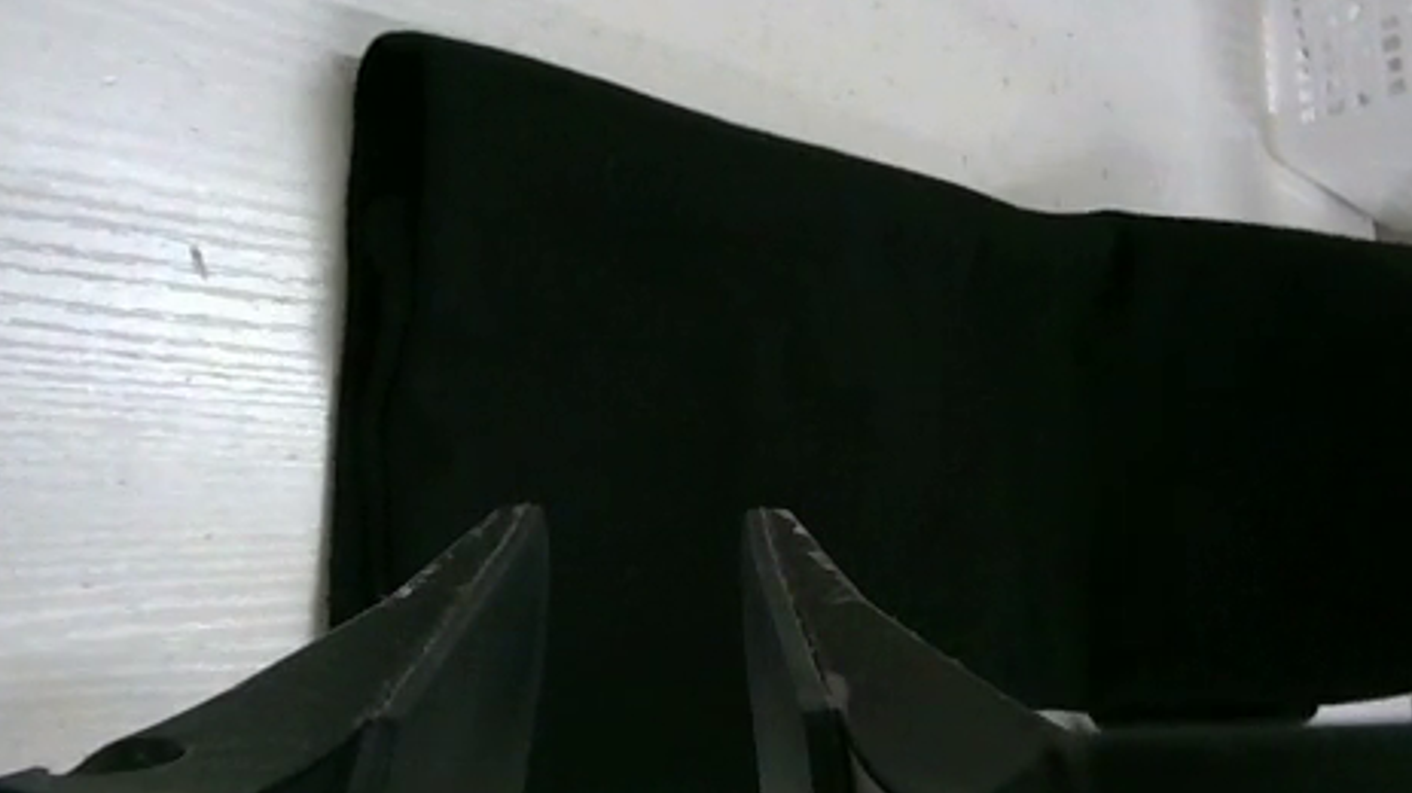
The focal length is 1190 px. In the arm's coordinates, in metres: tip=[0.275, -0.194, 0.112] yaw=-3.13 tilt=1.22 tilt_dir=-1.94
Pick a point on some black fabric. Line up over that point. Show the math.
Black fabric: pixel (1163, 465)
Where the gripper would land: (273, 566)
Error right in the picture ≈ 0.273 m
Error up in the picture ≈ 0.038 m
Picture right, in the arm's axes = (cos(yaw), sin(yaw)) = (cos(-3.13), sin(-3.13)) = (-1.000, -0.012)
Picture up, in the arm's axes = (-sin(yaw), cos(yaw)) = (0.012, -1.000)
Move = error right × picture right + error up × picture up = 0.273 × (-1.000, -0.012) + 0.038 × (0.012, -1.000) = (-0.273, -0.041) m
New position = tip + move = (0.275, -0.194) + (-0.273, -0.041) = (0.002, -0.235) m
Length of the move = √((-0.273)² + (-0.041)²) = 0.276 m
Lined up to begin with (within 0.02 m)? 0.276 ≥ 0.02, so no
